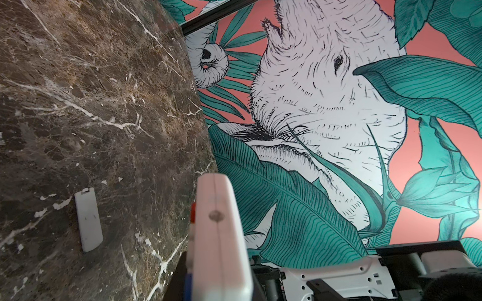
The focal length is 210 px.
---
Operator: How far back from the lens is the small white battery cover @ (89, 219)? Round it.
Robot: 21cm
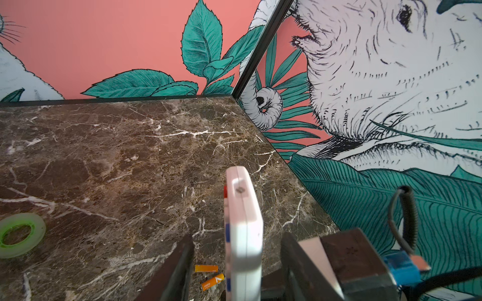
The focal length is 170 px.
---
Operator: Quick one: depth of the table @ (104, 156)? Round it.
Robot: 35cm
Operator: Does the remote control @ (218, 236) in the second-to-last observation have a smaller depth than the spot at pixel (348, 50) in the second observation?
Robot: Yes
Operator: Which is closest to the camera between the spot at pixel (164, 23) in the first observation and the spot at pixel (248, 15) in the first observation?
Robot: The spot at pixel (164, 23) in the first observation
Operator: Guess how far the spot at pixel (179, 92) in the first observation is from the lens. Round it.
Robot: 57cm
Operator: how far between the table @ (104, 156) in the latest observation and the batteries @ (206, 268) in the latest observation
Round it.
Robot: 29cm
